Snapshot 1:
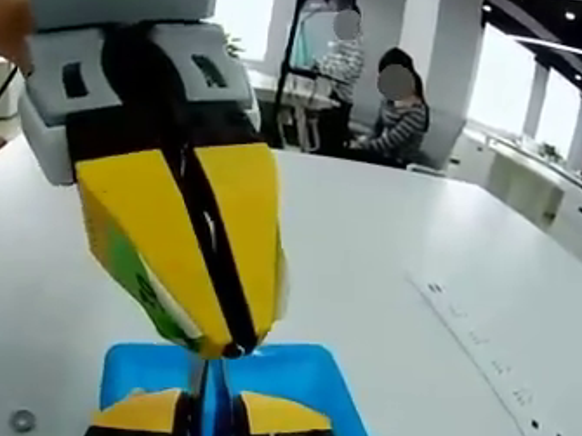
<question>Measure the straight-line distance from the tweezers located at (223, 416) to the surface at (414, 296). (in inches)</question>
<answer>12.6</answer>
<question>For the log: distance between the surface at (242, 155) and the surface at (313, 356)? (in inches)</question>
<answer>5.7</answer>
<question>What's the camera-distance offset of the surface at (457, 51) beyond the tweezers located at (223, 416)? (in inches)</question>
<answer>142.2</answer>
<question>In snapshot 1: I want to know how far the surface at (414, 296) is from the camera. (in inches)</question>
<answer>14.8</answer>
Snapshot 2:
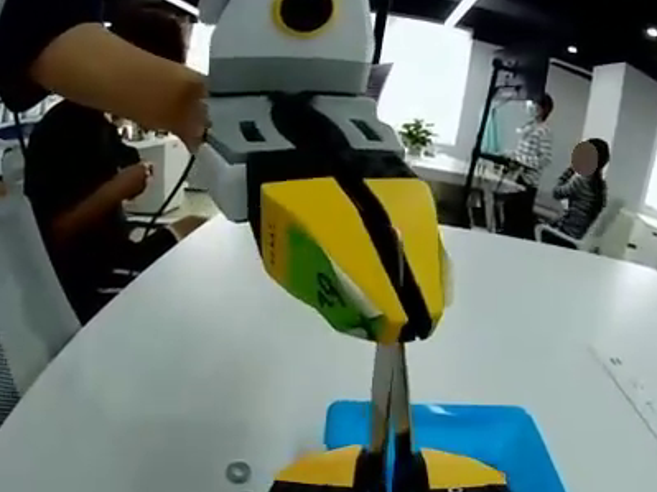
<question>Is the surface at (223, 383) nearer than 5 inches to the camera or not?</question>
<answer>nope</answer>
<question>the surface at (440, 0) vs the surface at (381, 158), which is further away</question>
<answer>surface at (440, 0)</answer>
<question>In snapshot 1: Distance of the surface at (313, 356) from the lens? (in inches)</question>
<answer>7.8</answer>
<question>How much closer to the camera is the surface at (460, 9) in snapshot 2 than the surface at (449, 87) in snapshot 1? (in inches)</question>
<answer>36.1</answer>
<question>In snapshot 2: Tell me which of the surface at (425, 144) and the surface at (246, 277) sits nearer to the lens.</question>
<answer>surface at (246, 277)</answer>
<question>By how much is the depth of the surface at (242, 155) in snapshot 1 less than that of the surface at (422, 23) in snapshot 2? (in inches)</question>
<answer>141.7</answer>
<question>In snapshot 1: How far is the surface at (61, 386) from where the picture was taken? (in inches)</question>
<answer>6.9</answer>
